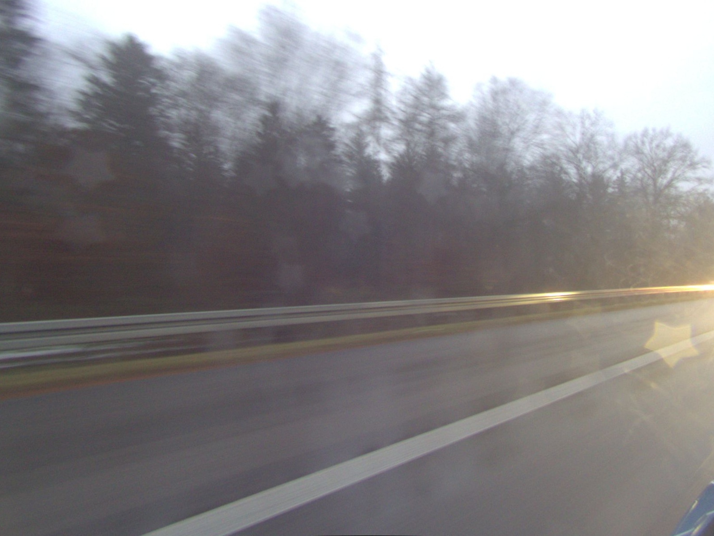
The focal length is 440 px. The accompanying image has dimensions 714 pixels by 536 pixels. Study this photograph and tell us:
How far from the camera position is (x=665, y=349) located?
27.1ft

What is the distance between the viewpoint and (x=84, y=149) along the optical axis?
30.5 feet

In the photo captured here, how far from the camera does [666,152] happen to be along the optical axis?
57335mm

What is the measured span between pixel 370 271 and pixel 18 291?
4668 centimetres

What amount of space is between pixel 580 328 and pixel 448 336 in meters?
3.90

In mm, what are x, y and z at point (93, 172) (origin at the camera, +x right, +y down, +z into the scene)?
(-5626, -1959, 9612)

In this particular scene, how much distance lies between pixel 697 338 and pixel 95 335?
11.5 meters

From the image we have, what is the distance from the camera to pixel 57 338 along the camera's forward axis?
224 inches

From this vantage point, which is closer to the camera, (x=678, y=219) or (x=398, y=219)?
(x=398, y=219)

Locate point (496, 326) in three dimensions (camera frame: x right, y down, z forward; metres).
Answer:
(3.55, 1.44, 11.15)

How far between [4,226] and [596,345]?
38.5 feet

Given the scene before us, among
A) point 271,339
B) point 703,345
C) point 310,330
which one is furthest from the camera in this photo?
point 310,330

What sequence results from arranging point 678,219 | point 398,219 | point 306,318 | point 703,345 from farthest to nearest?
point 678,219, point 398,219, point 703,345, point 306,318

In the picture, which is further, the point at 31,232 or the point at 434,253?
the point at 434,253

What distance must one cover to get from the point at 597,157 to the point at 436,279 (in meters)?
48.9

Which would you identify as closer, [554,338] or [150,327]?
[150,327]

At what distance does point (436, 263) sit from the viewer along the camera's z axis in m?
18.7

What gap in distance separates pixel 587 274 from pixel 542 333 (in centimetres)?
1800

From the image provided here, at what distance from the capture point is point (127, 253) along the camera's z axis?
36.2 feet

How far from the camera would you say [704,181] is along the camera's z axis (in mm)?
58161

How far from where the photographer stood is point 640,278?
31086 millimetres

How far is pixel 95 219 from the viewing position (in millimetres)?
9741

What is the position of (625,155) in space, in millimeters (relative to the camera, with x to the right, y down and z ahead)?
(32730, -13150, 52802)
